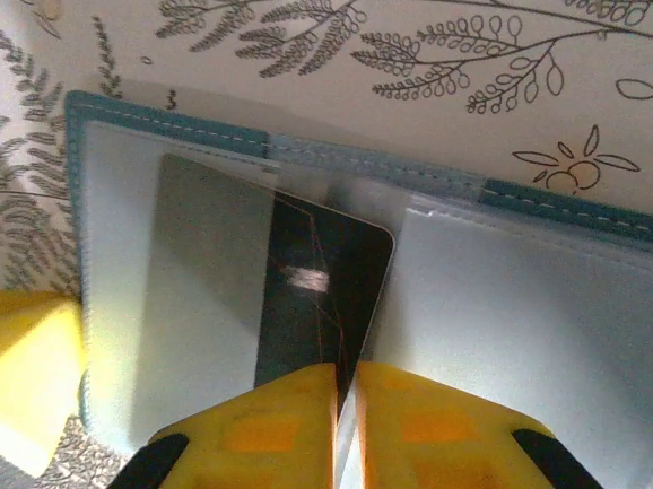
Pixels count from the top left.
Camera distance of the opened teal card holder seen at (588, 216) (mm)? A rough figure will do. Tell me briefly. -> It's about 76 mm away.
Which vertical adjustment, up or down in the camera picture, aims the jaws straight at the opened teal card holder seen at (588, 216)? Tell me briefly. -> Move up in the image.
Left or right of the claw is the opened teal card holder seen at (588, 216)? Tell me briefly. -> Right, judging by the image.
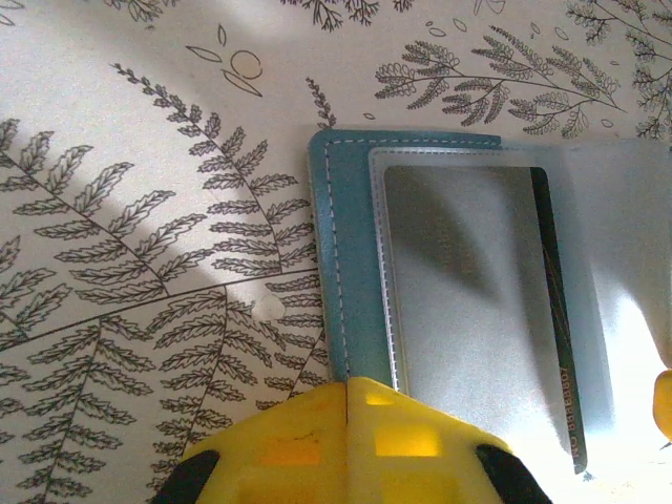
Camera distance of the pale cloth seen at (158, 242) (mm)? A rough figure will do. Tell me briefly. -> It's about 85 mm away.
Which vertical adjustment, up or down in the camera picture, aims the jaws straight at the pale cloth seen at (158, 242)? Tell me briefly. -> Move up in the image.
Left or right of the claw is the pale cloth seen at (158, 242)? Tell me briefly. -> Left, judging by the image.
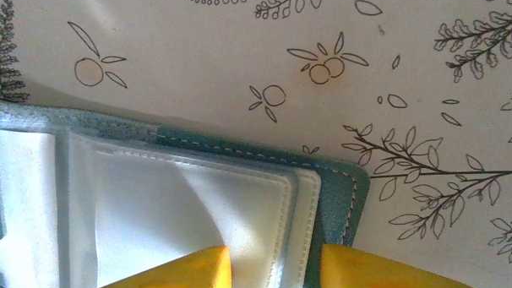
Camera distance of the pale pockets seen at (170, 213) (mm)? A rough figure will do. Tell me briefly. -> It's about 92 mm away.
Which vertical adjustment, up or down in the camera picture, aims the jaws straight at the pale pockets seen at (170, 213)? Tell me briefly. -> Move up in the image.
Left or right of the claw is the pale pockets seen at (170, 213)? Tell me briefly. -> Left, judging by the image.
